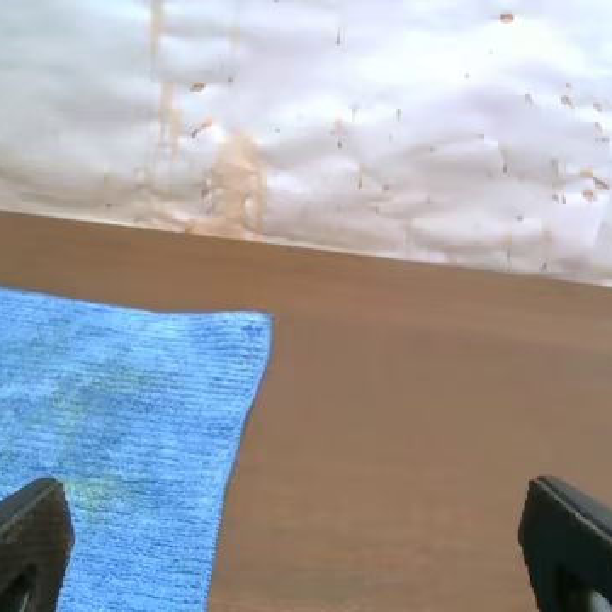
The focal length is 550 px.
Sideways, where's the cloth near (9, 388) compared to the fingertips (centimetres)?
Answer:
Left by 19.8 cm.
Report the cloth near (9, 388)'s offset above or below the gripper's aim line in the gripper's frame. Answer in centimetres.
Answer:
Down by 13.9 cm.
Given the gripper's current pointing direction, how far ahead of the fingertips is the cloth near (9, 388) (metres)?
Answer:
0.222 m.
